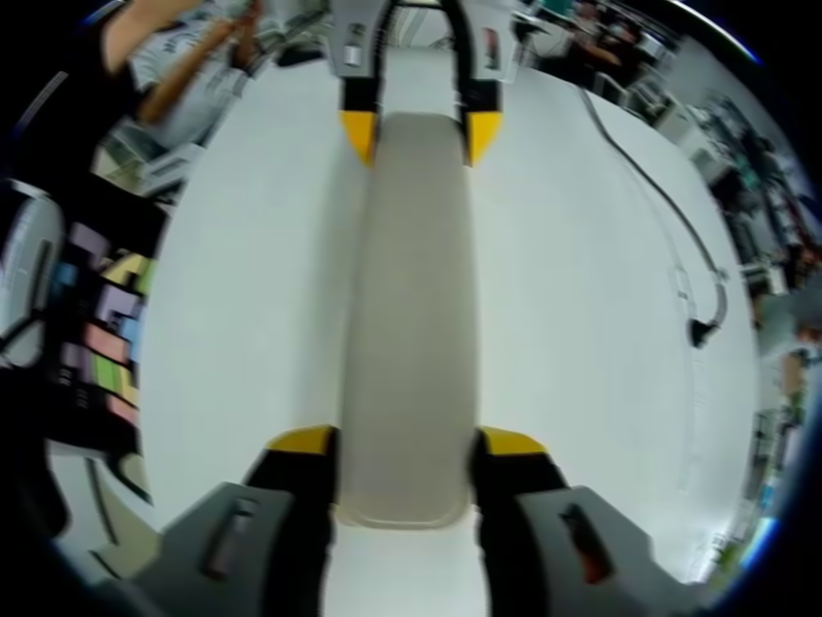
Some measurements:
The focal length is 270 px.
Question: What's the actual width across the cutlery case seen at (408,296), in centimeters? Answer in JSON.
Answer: {"result_cm": 5.2}

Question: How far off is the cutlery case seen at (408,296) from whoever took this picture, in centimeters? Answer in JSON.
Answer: {"result_cm": 10.6}

